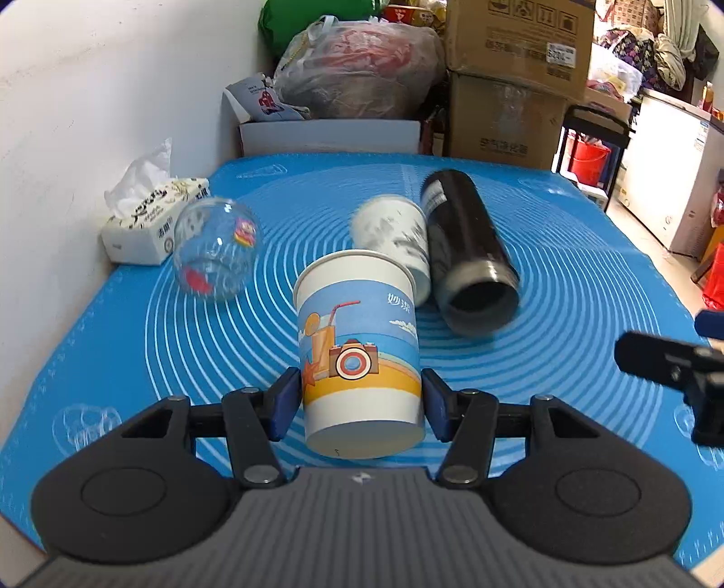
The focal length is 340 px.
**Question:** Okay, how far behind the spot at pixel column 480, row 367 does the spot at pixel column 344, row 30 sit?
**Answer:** 0.315 m.

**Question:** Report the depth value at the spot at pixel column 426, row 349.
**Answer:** 0.235 m.

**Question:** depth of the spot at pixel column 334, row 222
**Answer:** 0.379 m.

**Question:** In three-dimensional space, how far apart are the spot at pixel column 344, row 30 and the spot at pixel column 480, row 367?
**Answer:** 0.682 m.

